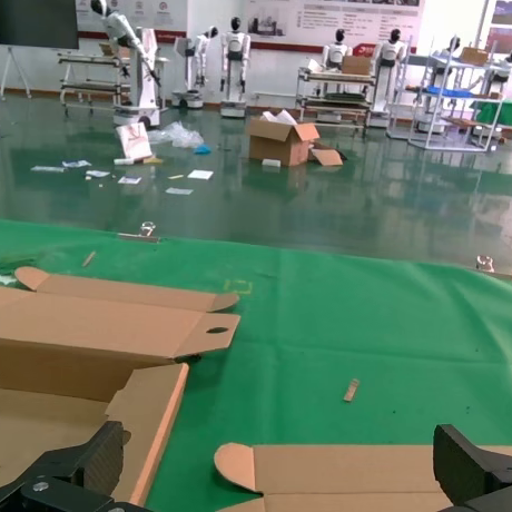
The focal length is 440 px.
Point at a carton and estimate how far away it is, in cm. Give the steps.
Location: (278, 141)
Edge pixels: (251, 141), (308, 146)
Apparent size = √((308 - 251)² + (146 - 141)²) = 57 px
True size ≈ 51.5 cm
Distance = focal length · true size / apparent size = 440 · 51.5 / 57 = 397.5 cm
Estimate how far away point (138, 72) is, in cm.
416.7
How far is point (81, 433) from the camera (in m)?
0.37
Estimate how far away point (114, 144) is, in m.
3.93
